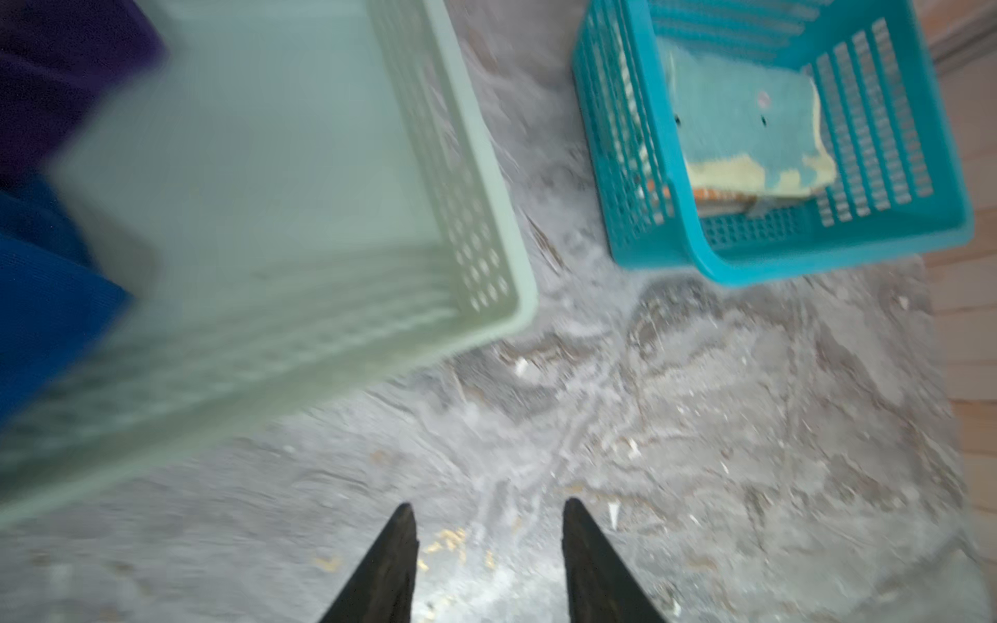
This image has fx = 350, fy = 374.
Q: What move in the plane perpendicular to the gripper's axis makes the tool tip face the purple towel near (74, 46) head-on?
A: 21.7 cm left and 12.7 cm up.
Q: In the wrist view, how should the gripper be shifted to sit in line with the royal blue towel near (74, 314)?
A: 18.3 cm left and 2.1 cm up.
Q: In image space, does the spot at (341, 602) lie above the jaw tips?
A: No.
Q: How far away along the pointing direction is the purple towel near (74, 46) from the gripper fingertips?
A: 16.9 cm.
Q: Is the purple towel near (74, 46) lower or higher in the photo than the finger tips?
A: Higher.
